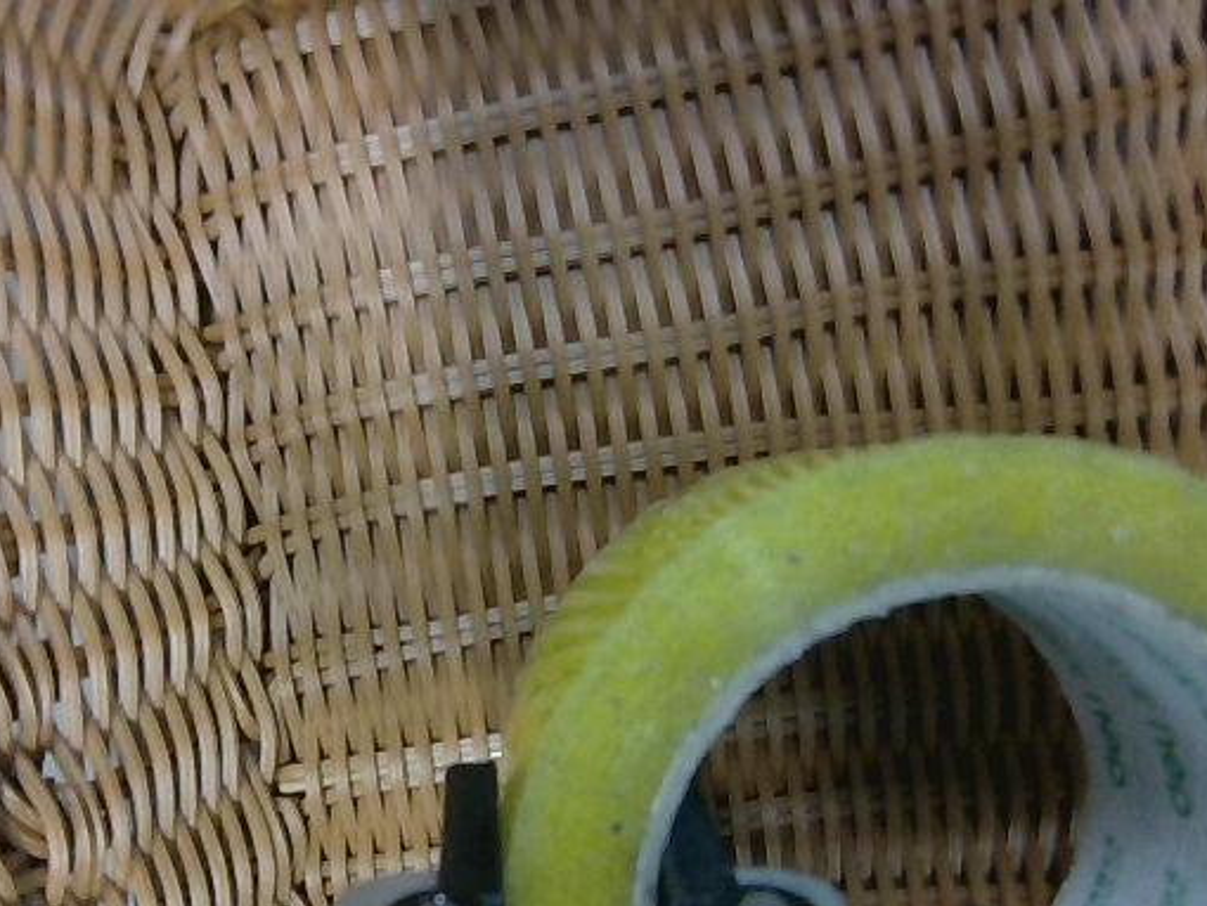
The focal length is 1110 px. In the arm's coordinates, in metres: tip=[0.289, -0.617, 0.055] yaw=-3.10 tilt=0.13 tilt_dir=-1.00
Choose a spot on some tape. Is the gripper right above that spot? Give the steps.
Tape: at (1101, 545)
Where the gripper would land: (572, 832)
Error right in the image ≈ 0.061 m
Error up in the image ≈ 0.044 m
Image right, in the arm's axes = (cos(yaw), sin(yaw)) = (cos(-3.10), sin(-3.10)) = (-0.999, -0.042)
Image up, in the arm's axes = (-sin(yaw), cos(yaw)) = (0.042, -0.999)
Move = error right × image right + error up × image up = 0.061 × (-0.999, -0.042) + 0.044 × (0.042, -0.999) = (-0.059, -0.047) m
Goal = tip + move = (0.289, -0.617) + (-0.059, -0.047) = (0.230, -0.664) m
Distance to move = √((-0.059)² + (-0.047)²) = 0.075 m
Lined up (within 0.02 m)? 0.075 ≥ 0.02, so no
